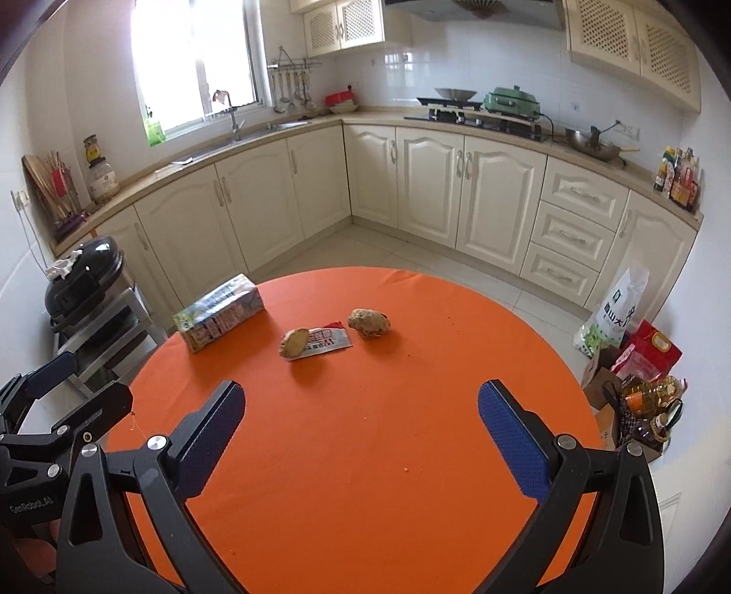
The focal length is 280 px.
Find the distance between the round orange table at [366, 457] and the camera.

In camera coordinates, the round orange table at [366, 457] has a depth of 21.9 centimeters.

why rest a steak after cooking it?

so it keeps more of its juices

I'm checking: the spot at pixel [298, 198] further than 200 centimeters from the camera?

No.

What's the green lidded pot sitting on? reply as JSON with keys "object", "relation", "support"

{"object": "green lidded pot", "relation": "on", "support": "stove"}

What distance is the milk carton at [219, 312] from the camera at?

The milk carton at [219, 312] sits 32.5 centimeters from the camera.

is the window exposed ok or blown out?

blown out, nearly pure white

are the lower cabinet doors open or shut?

shut

